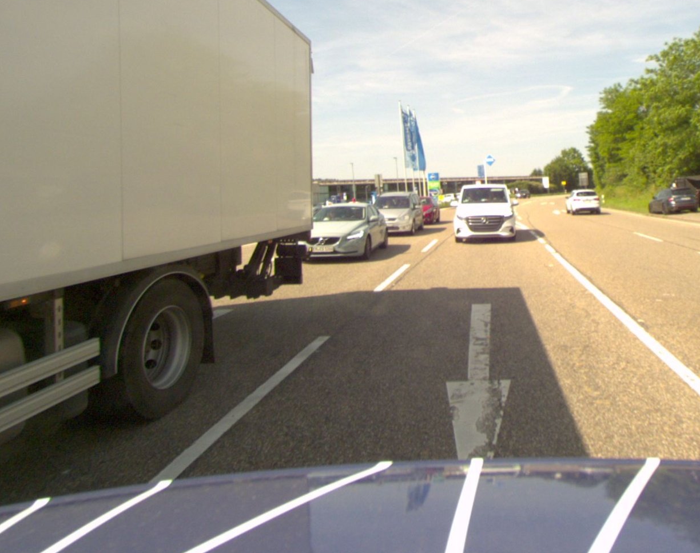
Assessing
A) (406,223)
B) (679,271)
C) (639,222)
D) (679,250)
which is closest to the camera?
(679,271)

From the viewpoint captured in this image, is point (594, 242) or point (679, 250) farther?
point (594, 242)

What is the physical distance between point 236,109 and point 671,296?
21.9 ft

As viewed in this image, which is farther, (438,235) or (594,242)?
(438,235)

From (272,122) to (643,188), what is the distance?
42.1 metres

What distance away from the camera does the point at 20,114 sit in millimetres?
2958

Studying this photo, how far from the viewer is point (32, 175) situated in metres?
3.05

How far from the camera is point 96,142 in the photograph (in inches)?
135

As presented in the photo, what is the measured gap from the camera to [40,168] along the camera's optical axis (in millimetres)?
3090

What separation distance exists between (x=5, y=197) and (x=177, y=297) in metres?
1.66

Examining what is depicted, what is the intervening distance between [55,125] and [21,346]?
1362 mm

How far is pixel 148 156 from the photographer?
3921mm

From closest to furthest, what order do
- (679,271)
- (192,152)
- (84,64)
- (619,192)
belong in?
(84,64), (192,152), (679,271), (619,192)

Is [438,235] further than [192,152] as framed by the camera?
Yes

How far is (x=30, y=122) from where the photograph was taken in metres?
3.00

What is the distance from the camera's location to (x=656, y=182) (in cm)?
3717

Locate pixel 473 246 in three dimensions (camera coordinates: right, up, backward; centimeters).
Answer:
(396, 91, -1590)

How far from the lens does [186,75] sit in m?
4.27

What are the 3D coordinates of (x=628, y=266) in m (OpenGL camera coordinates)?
(6.01, 0.12, -10.25)

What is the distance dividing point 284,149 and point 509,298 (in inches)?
161

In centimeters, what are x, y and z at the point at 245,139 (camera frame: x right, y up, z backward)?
(-93, 132, -524)

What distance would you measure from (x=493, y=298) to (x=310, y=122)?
3.82m

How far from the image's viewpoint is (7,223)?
9.69ft
